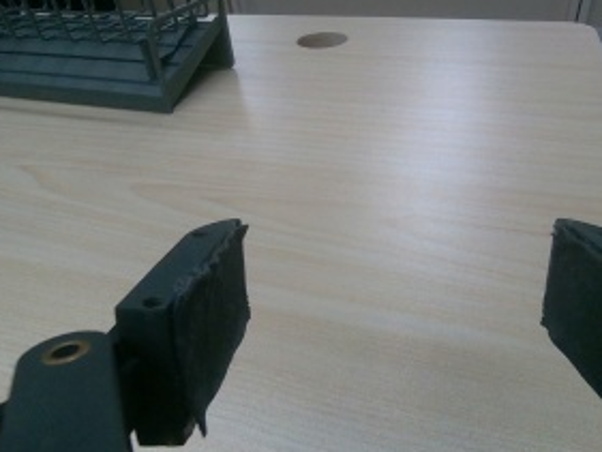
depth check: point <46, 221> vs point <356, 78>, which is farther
point <356, 78>
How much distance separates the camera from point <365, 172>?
about 25.8 cm
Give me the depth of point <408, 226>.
about 21.9 cm
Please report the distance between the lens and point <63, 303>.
about 20.9 cm
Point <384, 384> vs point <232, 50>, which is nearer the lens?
point <384, 384>
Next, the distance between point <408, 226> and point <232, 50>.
about 26.1 cm
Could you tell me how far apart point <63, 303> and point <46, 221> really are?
about 6.7 cm
